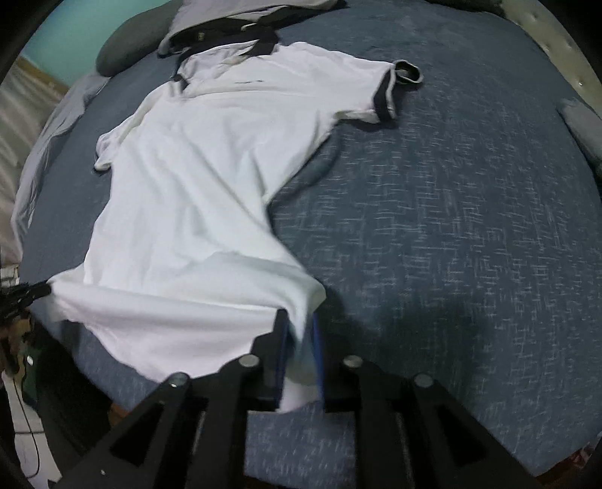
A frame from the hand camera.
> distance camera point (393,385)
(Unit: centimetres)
About 6.8 centimetres
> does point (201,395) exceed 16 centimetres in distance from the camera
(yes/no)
No
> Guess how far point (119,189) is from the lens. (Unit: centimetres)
About 27.6 centimetres
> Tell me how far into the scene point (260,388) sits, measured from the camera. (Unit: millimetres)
About 71 millimetres
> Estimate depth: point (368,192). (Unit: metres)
About 0.189 metres
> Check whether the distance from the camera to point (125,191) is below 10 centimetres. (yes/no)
No
